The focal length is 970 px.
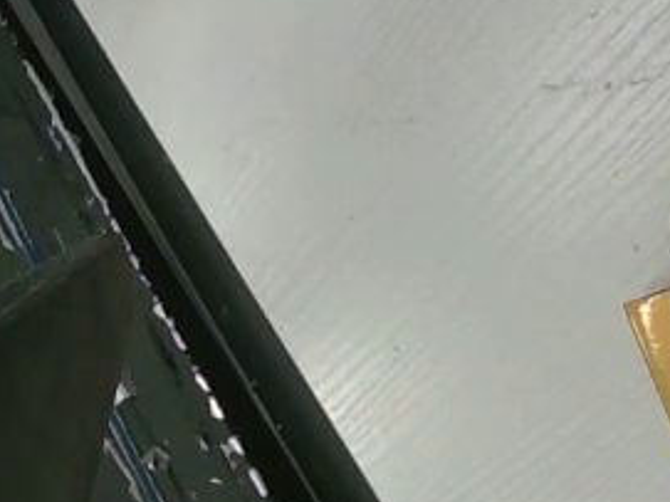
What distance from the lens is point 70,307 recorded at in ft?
0.417

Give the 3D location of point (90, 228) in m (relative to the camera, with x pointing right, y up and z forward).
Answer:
(-0.109, 0.011, 0.443)

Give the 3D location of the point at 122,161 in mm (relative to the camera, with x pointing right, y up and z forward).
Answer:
(-94, 40, 437)

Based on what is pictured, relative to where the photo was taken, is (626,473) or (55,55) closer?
(626,473)

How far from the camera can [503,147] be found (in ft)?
0.958

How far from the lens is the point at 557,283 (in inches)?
11.22

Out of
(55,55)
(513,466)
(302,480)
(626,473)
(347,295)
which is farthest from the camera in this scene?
(55,55)

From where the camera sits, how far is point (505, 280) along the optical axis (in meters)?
0.297

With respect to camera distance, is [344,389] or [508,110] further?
[344,389]

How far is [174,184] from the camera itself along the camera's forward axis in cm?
41.5

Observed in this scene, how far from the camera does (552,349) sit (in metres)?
0.289

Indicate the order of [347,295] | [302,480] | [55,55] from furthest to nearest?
[55,55] > [302,480] > [347,295]

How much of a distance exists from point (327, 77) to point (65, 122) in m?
0.166

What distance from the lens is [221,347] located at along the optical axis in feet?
1.335

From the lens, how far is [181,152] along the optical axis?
397 mm

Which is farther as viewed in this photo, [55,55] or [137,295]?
[55,55]

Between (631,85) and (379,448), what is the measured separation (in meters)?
0.154

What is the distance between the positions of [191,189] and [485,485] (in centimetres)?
16.7

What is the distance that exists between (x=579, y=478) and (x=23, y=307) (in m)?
0.214

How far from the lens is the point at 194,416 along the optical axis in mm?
406

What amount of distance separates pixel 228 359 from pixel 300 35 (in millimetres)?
138

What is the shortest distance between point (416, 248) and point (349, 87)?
61 mm

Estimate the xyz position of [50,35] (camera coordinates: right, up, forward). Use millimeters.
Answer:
(-135, 103, 463)
